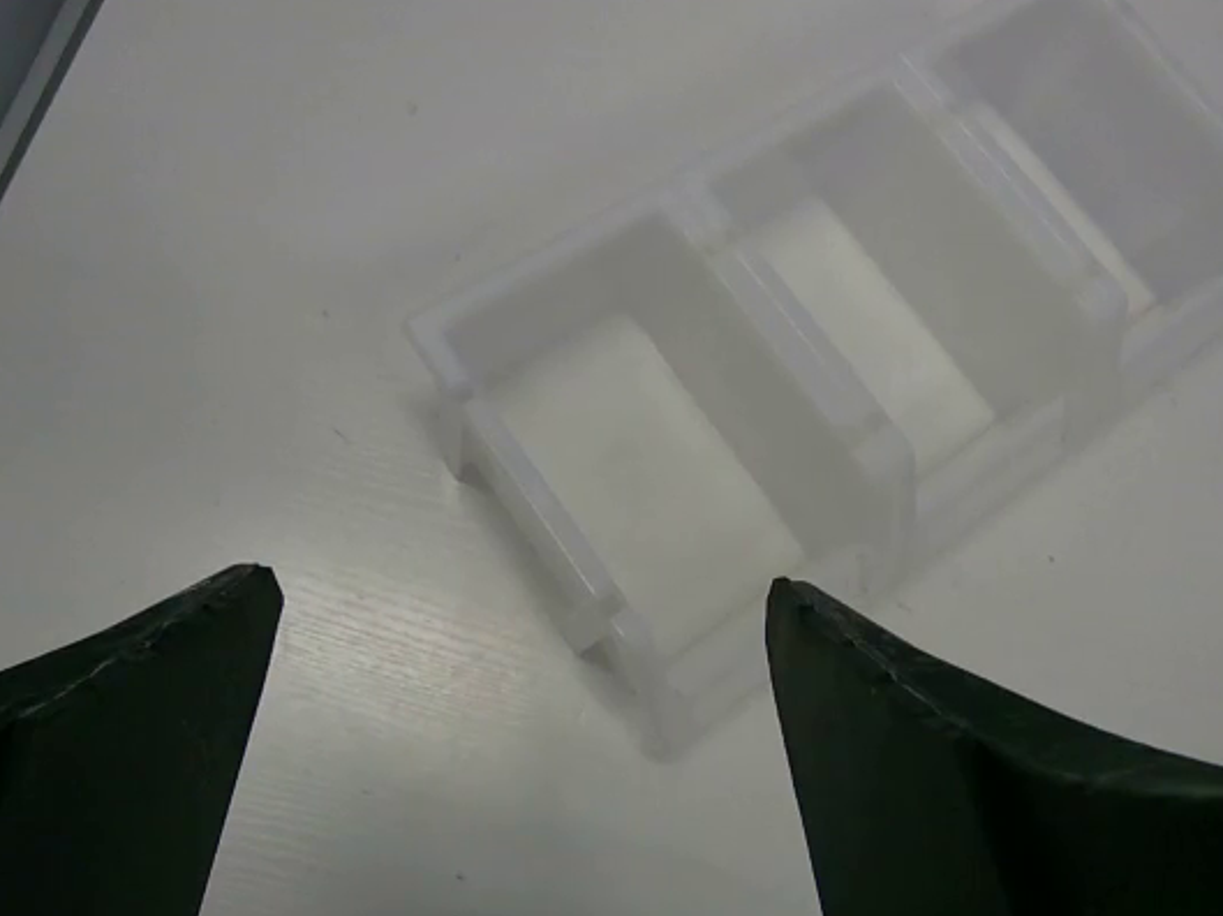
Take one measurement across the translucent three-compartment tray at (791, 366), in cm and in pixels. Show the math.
Actual size ≈ 18.8 cm
Edges: (726, 148), (998, 506)
Apparent size = sqrt((998 - 726)^2 + (506 - 148)^2) = 450 px
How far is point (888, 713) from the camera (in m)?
0.09
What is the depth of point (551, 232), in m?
0.42
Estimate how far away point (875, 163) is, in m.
0.41
